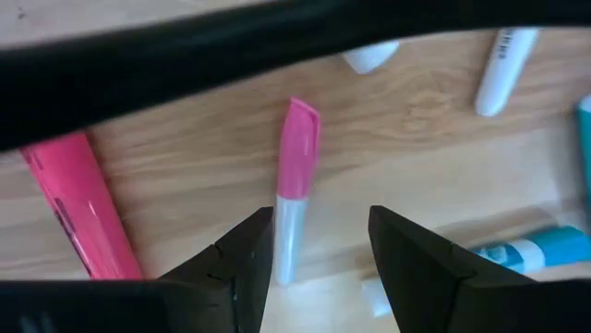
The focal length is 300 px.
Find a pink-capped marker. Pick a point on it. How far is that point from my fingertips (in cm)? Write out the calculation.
Where the fingertips would meet: at (325, 222), depth ≈ 11.0 cm
Pink-capped marker: at (295, 158), depth ≈ 11.5 cm
Ahead = object depth - fingertip depth = 11.5 - 11.0 = 0.5 cm
Right of the fingertips ≈ -1.1 cm
Down from the fingertips ≈ -2.3 cm
Straight-line distance = √(ahead² + right² + down²) = √(0.5² + (-1.1)² + (-2.3)²) = 2.6 cm
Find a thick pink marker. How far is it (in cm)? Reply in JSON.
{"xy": [78, 203], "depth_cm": 10.3}
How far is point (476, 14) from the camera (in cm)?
10.4
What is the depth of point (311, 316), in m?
0.166
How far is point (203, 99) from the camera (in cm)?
10.5
